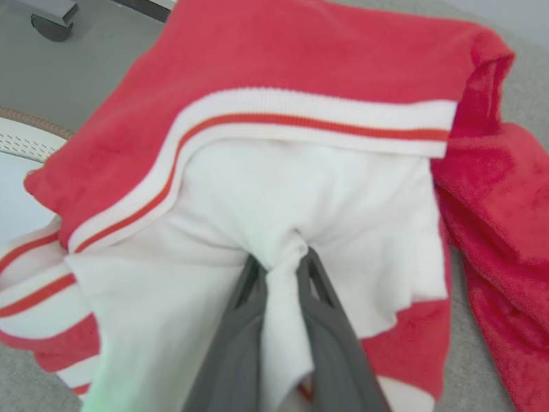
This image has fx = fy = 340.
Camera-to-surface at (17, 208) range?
Its depth is about 42.8 centimetres.
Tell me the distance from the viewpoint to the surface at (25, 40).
About 59.0 centimetres.
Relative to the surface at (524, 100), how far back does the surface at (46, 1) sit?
37.6 centimetres farther.
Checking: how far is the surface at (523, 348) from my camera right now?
It's about 12.4 centimetres away.
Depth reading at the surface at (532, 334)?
Depth: 12.0 centimetres.
